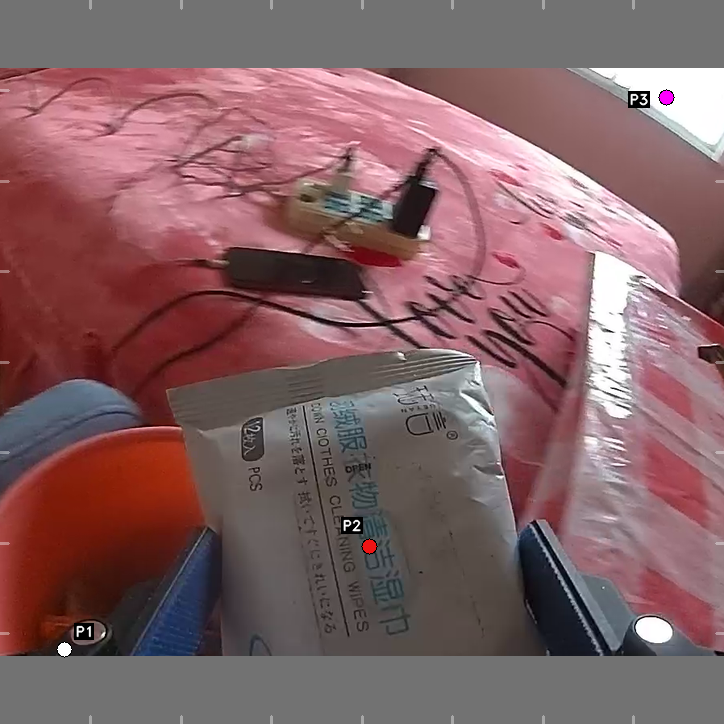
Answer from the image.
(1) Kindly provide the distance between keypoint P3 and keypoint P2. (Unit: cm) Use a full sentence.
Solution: The vector from keypoint P3 to keypoint P2 has a length of 293.3 centimeters.
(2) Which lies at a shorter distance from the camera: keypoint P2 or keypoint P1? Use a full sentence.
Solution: Of the two, keypoint P2 and keypoint P1, the one nearest the camera is keypoint P1.
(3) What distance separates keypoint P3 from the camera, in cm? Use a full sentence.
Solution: Keypoint P3 lies at roughly 202.7 centimeters from the camera.
